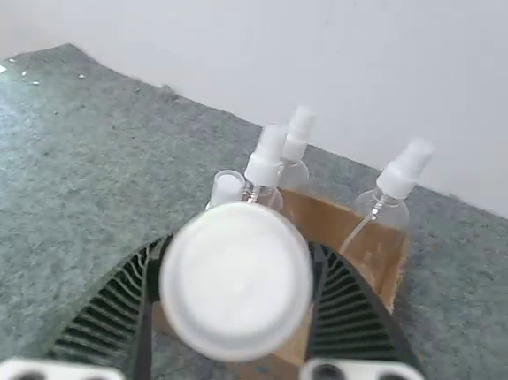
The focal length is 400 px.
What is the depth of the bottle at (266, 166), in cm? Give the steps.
Actual size ≈ 2.2 cm
Edges: (246, 166), (279, 167)
Size in pixels = √((279 - 246)² + (167 - 166)²) = 33 px
Distance from the camera = focal length × actual size / size in pixels = 400 × 2.2 / 33 = 26.7 cm
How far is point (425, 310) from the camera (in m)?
0.328
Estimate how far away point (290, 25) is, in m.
0.453
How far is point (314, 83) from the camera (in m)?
0.475
